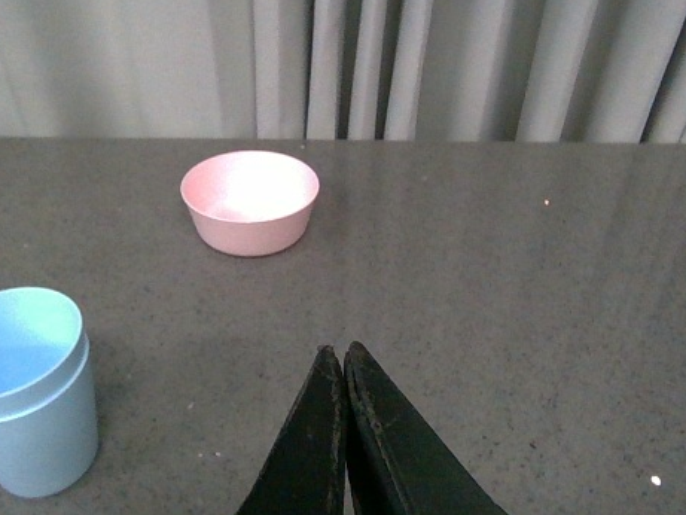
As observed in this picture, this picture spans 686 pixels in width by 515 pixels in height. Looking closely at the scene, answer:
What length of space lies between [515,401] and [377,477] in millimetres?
341

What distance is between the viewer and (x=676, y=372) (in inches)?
16.69

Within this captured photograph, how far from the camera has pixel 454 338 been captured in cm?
43.7

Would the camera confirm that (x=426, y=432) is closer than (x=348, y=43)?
Yes

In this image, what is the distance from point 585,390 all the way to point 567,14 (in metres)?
0.403

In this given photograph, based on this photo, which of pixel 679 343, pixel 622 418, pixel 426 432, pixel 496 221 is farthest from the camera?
pixel 496 221

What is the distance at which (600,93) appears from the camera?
0.692 m

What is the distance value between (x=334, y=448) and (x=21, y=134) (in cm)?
72.6

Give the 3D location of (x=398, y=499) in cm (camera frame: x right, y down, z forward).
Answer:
(0.6, 2.7, 6.9)

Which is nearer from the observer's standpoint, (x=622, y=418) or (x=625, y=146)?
(x=622, y=418)

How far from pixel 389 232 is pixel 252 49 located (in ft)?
0.848

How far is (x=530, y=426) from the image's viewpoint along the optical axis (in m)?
0.379

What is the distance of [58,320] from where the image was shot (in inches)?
12.41

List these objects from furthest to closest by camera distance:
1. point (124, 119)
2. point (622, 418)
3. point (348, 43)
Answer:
point (124, 119) > point (348, 43) > point (622, 418)

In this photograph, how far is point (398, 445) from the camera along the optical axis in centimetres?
7.6

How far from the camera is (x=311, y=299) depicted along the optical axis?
0.460 meters

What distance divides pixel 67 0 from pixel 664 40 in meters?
0.624

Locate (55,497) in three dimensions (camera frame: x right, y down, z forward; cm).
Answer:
(-15.7, 13.2, 31.7)

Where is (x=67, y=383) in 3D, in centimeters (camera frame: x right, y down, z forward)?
(-13.5, 6.2, 28.3)

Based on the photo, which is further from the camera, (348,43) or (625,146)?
(625,146)

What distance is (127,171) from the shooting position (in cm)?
60.8

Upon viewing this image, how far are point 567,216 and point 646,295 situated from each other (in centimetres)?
11.7

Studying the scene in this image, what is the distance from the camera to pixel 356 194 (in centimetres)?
59.4
